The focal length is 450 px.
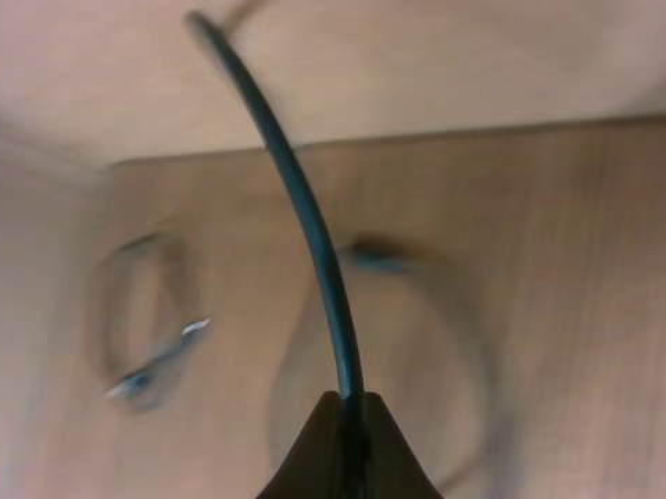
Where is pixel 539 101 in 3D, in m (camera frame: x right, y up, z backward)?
(0.082, 0.058, -0.173)

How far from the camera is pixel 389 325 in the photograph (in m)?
0.213

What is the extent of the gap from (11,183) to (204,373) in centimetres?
35.5

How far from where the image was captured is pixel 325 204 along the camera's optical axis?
0.855 ft

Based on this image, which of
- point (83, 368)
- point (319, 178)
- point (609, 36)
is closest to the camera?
point (609, 36)

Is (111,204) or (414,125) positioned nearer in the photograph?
(414,125)

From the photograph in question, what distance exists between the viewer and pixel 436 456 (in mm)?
184

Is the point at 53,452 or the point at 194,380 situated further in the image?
the point at 53,452

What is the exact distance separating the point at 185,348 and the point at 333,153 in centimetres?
17.2

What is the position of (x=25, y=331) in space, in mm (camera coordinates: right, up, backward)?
(-342, -92, -515)

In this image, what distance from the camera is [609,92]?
15.9cm

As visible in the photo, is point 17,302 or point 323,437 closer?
point 323,437

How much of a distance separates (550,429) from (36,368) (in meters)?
0.524

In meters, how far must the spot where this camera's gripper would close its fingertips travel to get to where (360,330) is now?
0.129

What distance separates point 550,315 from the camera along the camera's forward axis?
167 millimetres

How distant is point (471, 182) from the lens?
20.1 cm

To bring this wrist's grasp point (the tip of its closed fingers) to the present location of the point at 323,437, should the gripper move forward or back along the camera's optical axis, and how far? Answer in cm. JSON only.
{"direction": "back", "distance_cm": 2.3}

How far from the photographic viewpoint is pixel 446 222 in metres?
0.205

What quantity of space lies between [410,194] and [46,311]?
47.5 centimetres

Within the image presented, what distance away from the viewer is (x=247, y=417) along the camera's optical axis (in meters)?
0.263

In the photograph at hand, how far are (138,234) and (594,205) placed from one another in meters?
0.365

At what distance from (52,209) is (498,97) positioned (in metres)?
0.513

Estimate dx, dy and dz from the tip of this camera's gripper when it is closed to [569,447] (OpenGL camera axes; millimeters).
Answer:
(79, -35, -58)

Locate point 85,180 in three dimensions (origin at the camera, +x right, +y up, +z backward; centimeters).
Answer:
(-28.2, 7.8, -52.3)

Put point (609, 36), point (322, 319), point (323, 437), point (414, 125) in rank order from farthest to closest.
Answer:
point (322, 319) > point (414, 125) > point (609, 36) > point (323, 437)

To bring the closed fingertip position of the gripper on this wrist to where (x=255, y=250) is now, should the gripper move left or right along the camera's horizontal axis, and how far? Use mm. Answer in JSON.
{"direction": "left", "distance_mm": 53}

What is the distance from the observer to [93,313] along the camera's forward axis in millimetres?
432
